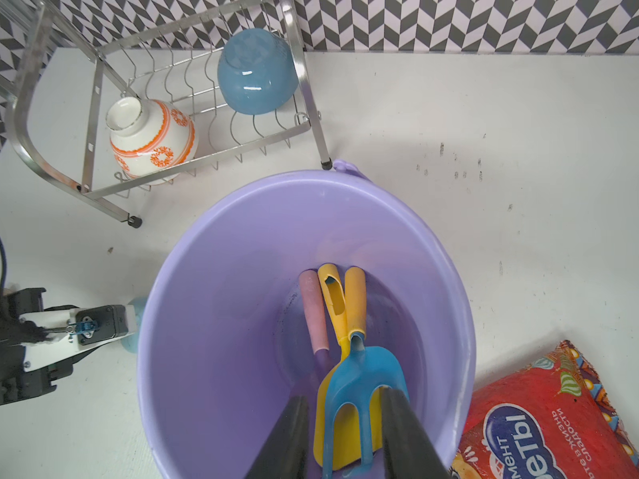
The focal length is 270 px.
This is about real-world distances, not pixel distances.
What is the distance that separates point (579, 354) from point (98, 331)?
473mm

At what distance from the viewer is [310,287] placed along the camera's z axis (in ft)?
0.92

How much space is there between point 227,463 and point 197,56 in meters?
0.58

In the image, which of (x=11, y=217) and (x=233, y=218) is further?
(x=11, y=217)

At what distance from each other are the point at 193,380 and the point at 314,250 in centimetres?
14.2

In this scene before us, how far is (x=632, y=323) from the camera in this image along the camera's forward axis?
277 millimetres

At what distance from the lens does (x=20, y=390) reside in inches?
9.40

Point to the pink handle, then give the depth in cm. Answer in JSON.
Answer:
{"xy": [313, 310], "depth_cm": 27.3}

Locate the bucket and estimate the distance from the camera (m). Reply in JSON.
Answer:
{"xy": [214, 310], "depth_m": 0.223}

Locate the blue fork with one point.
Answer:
(359, 381)

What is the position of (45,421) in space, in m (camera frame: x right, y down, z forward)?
(-0.356, 0.220, 0.348)

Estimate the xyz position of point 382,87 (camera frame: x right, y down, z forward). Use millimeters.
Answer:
(101, -224, 429)

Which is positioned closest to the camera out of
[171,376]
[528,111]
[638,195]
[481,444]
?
[171,376]

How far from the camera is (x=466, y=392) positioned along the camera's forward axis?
137mm

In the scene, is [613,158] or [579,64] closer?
[613,158]

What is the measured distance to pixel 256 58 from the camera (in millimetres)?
358

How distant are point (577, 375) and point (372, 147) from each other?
1.118 feet

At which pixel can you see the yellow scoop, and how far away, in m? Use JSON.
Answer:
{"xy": [332, 290], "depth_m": 0.271}

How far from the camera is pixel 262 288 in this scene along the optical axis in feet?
0.88

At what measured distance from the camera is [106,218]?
43.0cm

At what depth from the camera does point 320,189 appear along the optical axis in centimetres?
19.3
